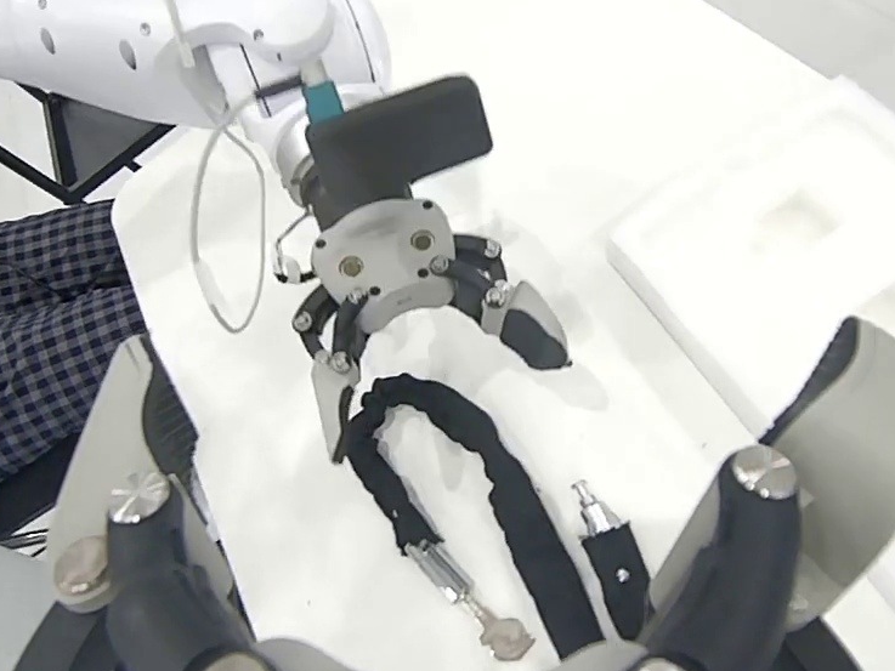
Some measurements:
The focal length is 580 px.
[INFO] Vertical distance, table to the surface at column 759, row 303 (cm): 2.9
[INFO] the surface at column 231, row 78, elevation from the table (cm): 21.4
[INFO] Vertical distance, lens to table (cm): 40.6
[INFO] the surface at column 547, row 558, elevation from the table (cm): 1.8
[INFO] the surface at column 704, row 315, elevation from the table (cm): 3.4
